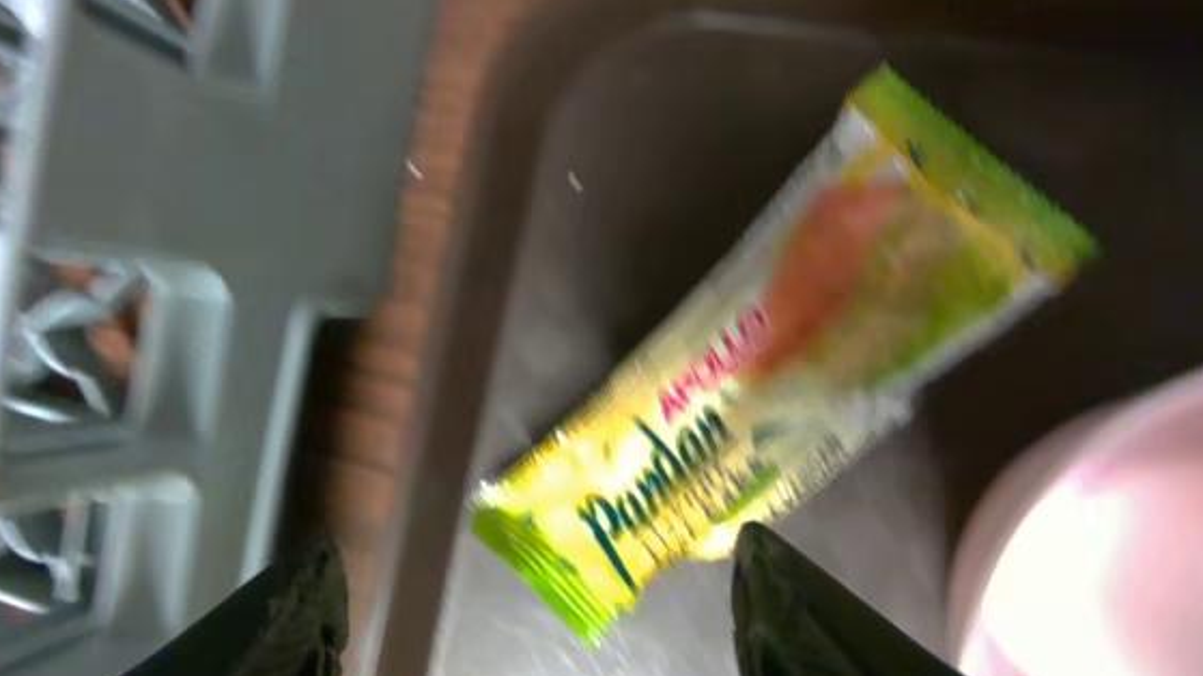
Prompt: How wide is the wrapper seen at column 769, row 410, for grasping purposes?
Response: The wrapper seen at column 769, row 410 is roughly 4.8 centimetres across.

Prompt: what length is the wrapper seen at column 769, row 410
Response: The true length of the wrapper seen at column 769, row 410, not its pixel size, is 13.5 centimetres.

